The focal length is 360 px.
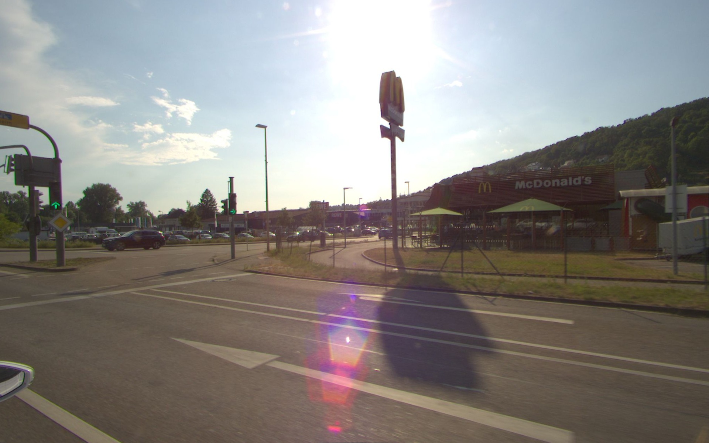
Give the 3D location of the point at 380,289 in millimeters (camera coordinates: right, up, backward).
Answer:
(639, -1483, -9189)

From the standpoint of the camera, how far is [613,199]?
26.9m

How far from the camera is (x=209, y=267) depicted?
600 inches

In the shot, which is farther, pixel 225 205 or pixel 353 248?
pixel 353 248

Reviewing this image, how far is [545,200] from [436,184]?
11.4m

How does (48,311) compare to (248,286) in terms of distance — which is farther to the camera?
(248,286)

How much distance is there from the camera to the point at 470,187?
3386cm

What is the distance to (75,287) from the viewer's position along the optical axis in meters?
9.82

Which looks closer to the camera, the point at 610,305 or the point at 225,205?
the point at 610,305

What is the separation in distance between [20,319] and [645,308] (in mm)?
11174

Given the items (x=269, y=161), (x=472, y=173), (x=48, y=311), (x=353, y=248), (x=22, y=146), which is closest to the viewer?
(x=48, y=311)

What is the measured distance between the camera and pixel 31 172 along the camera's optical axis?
17300mm

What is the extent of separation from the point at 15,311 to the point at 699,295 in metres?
13.4

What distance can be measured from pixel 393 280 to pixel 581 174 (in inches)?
1036

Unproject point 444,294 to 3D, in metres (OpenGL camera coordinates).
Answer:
(2.08, -1.48, -8.41)

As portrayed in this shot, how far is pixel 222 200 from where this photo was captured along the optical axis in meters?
18.8

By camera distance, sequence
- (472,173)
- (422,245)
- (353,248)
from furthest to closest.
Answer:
(472,173) → (353,248) → (422,245)

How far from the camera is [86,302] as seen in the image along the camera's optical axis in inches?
307

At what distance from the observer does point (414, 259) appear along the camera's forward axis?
61.9 feet

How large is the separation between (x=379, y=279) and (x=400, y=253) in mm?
12640

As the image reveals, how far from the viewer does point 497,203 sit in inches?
1232

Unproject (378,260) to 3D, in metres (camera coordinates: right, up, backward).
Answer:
(1.25, -1.67, -19.48)

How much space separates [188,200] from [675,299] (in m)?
47.3
